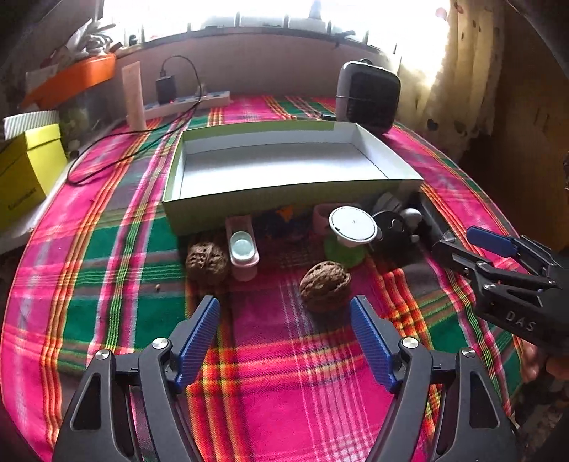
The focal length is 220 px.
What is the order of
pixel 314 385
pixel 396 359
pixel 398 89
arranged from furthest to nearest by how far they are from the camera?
pixel 398 89 → pixel 314 385 → pixel 396 359

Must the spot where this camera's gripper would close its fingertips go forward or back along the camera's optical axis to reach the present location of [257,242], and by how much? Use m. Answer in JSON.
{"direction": "forward", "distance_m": 0.034}

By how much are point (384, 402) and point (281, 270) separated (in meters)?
0.112

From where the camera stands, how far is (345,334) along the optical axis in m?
0.122

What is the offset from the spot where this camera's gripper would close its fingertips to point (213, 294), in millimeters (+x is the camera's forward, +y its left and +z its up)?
(3, 45, 1)

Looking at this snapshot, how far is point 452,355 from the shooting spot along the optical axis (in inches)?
2.37

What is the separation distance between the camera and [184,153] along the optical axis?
22.8 cm

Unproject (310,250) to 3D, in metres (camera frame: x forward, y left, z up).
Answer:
(0.163, -0.020, -0.006)

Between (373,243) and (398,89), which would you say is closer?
(373,243)

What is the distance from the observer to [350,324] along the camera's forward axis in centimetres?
12.7

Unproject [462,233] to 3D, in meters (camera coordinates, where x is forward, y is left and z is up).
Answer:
(0.195, -0.209, 0.009)

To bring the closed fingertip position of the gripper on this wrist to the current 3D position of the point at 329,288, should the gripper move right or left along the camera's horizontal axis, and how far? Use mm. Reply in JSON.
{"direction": "right", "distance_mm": 25}

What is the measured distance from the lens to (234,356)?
109 mm

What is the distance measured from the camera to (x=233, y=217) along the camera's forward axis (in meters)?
0.152

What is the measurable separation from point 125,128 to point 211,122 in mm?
243

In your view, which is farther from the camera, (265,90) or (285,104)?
(265,90)

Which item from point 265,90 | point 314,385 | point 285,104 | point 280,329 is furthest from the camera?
point 265,90

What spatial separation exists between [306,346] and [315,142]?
0.264m

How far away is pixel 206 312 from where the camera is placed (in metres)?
0.097

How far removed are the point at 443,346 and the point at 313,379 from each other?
0.326 feet

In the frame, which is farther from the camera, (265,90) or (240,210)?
(265,90)

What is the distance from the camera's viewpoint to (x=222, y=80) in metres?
0.480

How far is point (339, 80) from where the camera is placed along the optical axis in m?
0.297

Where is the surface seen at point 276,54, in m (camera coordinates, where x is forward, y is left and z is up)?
(0.460, 0.023, 0.536)

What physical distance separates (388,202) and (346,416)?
0.548 feet

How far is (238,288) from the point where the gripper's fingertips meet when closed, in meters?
0.031

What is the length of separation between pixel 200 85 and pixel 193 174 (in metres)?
0.340
